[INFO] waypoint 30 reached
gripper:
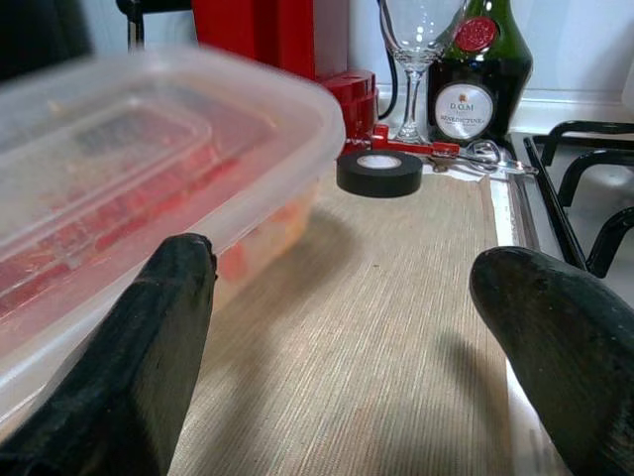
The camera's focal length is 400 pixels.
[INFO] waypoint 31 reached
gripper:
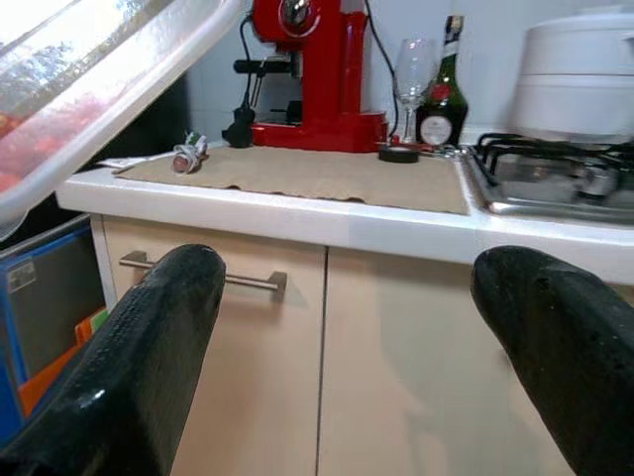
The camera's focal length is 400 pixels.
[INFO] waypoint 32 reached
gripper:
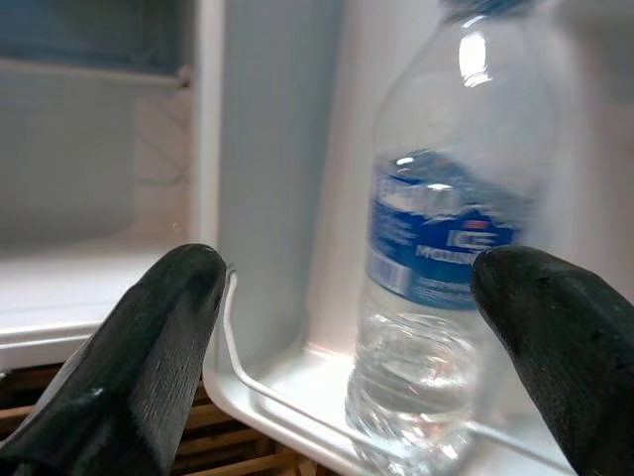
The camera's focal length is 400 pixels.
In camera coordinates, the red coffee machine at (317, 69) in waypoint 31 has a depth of 70 cm.
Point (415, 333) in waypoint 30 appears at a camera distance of 17 cm.
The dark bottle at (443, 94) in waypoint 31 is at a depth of 74 cm.
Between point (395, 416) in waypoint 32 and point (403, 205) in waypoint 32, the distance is 10 cm.
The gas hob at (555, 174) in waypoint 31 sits 51 cm from the camera.
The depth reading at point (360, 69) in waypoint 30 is 49 cm.
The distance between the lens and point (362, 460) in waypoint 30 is 12 cm.
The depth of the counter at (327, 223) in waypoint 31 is 40 cm.
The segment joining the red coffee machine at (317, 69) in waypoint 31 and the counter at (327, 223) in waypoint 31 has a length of 41 cm.
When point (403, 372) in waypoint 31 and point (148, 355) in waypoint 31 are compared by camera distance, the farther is point (403, 372) in waypoint 31.
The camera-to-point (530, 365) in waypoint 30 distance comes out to 8 cm.
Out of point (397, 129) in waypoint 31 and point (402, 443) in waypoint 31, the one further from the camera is point (397, 129) in waypoint 31.
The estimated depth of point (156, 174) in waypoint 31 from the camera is 53 cm.
